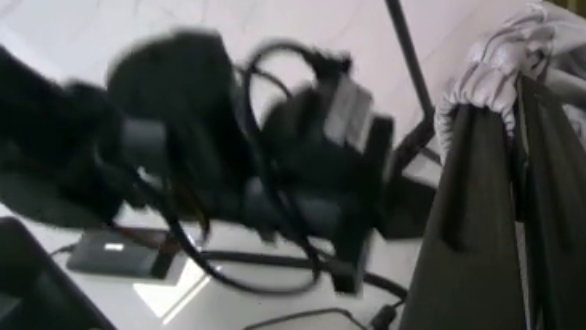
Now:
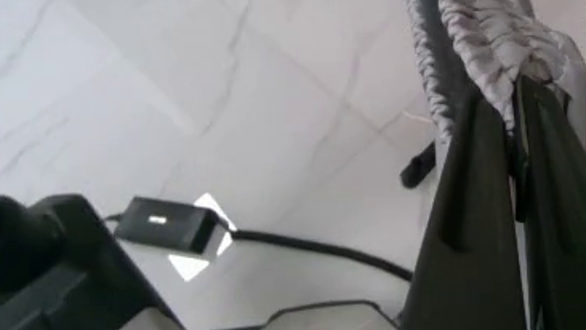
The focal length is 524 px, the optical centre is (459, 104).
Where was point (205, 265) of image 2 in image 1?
[171, 291]
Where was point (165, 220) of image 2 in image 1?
[122, 247]
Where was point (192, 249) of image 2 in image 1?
[153, 274]
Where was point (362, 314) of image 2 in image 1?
[334, 323]
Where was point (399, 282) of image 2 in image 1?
[374, 290]
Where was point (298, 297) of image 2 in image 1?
[269, 314]
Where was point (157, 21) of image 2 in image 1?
[108, 43]
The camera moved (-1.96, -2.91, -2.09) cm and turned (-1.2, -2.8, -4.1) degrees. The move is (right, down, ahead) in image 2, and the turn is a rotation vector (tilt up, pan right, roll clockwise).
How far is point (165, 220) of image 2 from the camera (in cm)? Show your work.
Match in image 1: (122, 247)
Lens distortion: small
Corrected for the turn = (122, 247) rotated by (1.2, 2.8, 4.1) degrees = (150, 209)
Shift in x = 150 - 165 = -15 px
Pixels from centre = 150 - 459 = -309 px
Depth = (focal length · move right - pixels from centre · move ahead) / shift = (524 · (-1.96) - (-309) · (-2.09)) / (-15) = (-1027.04 - 645.81) / (-15) = -1672.85 / (-15) = 111.5 cm
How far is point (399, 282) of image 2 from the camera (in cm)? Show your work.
Match in image 1: (374, 290)
Lens distortion: small
Corrected for the turn = (374, 290) rotated by (1.2, 2.8, 4.1) degrees = (388, 271)
Shift in x = 388 - 399 = -11 px
Pixels from centre = 388 - 459 = -71 px
Depth = (focal length · move right - pixels from centre · move ahead) / shift = (524 · (-1.96) - (-71) · (-2.09)) / (-11) = (-1027.04 - 148.39) / (-11) = -1175.43 / (-11) = 106.9 cm
